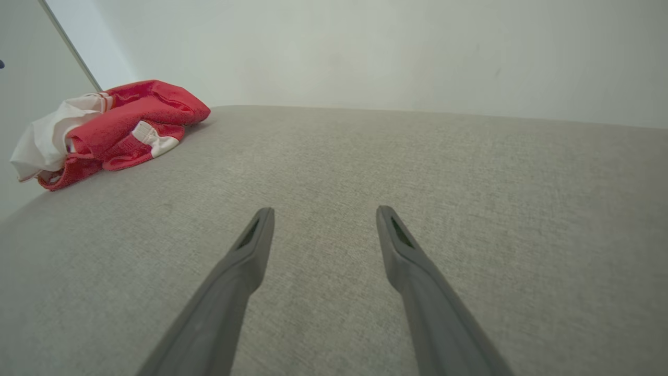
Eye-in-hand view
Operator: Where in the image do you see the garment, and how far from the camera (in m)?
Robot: (115,125), 0.287 m
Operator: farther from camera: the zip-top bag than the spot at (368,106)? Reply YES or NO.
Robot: I don't see any zip-top bag in this image.
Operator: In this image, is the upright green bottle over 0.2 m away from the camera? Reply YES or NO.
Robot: I don't see any upright green bottle in this image.
